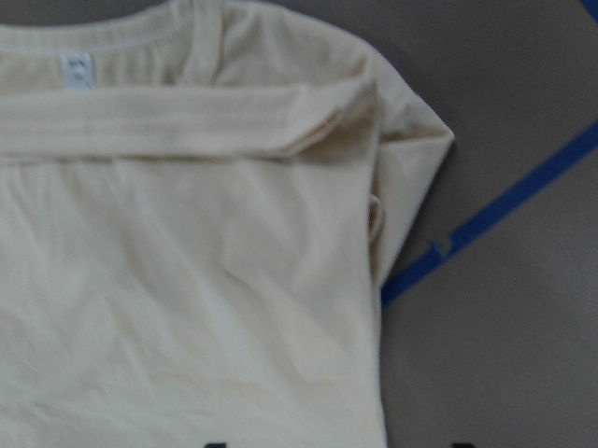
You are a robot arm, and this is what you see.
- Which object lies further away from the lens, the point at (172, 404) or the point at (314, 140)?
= point at (172, 404)
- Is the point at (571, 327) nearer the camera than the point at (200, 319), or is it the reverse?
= point at (571, 327)
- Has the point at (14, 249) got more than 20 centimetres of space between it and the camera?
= yes
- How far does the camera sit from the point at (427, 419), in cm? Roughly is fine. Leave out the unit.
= 25
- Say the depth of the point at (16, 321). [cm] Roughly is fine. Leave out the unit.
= 29
